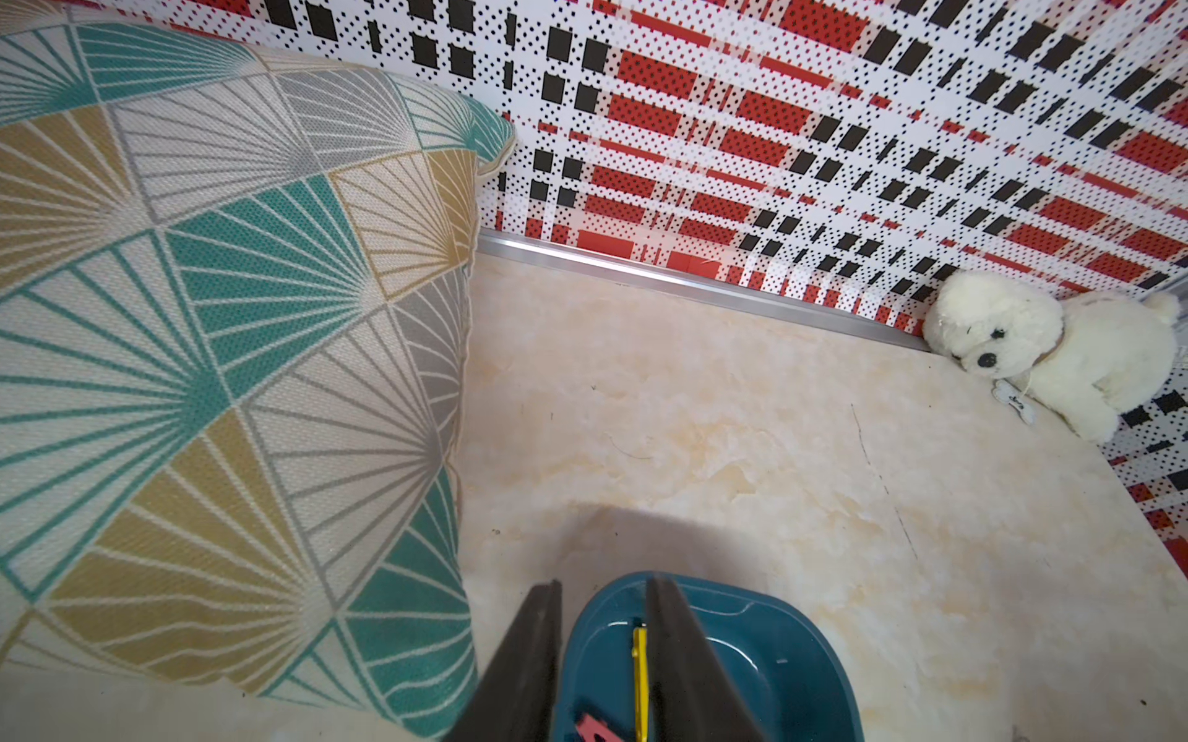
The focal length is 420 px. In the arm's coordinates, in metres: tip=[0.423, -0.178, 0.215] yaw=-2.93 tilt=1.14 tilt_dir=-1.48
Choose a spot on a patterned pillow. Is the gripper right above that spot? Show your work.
Patterned pillow: pixel (241, 217)
Spot straight below the gripper: (510, 668)
Offset right in the picture ≈ -0.147 m
Offset up in the picture ≈ 0.136 m
Picture right, in the arm's axes = (cos(yaw), sin(yaw)) = (cos(-2.93), sin(-2.93)) = (-0.978, -0.210)
Picture up, in the arm's axes = (-sin(yaw), cos(yaw)) = (0.210, -0.978)
Move = offset right × picture right + offset up × picture up = -0.147 × (-0.978, -0.210) + 0.136 × (0.210, -0.978) = (0.172, -0.102) m
Target = tip + move = (0.423, -0.178) + (0.172, -0.102) = (0.595, -0.280) m
Distance to move = √(0.172² + (-0.102)²) = 0.200 m
Lined up (within 0.02 m)? 0.200 ≥ 0.02, so no
